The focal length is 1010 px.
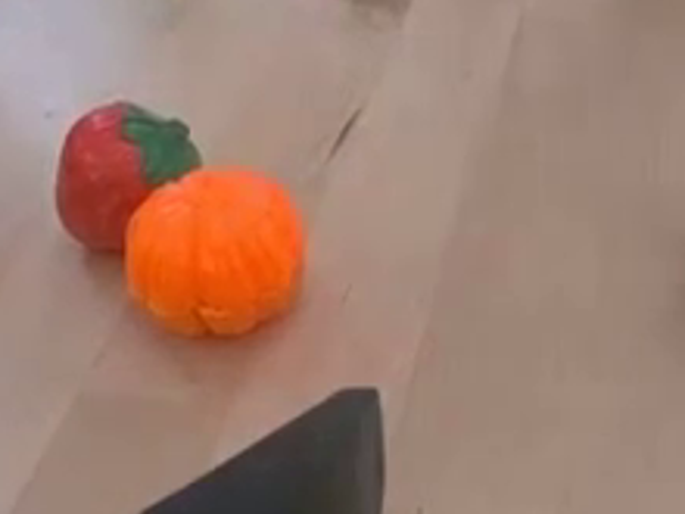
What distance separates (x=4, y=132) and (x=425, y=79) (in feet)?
0.53

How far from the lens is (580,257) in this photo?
0.32m

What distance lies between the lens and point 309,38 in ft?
1.43

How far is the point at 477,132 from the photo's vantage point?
373 mm

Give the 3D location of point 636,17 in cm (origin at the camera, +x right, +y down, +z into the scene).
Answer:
(12.3, -10.1, 41.2)

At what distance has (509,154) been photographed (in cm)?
36.1

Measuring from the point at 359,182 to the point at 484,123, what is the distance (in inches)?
2.09

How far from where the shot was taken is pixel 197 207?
30.6cm

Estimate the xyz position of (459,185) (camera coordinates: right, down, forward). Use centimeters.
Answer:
(4.1, -2.5, 35.3)

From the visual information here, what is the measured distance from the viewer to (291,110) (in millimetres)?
400

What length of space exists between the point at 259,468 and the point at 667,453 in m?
0.20

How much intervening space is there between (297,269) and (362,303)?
23 mm

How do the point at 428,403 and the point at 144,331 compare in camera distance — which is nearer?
the point at 428,403

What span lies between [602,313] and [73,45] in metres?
0.27

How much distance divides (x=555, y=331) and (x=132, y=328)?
0.427 feet

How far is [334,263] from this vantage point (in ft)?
1.10

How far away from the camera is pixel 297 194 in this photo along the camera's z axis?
14.33 inches

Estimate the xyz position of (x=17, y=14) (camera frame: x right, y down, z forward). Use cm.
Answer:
(-14.0, -10.7, 48.5)

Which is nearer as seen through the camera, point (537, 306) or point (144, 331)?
point (537, 306)

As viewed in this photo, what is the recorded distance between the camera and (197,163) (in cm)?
34.8
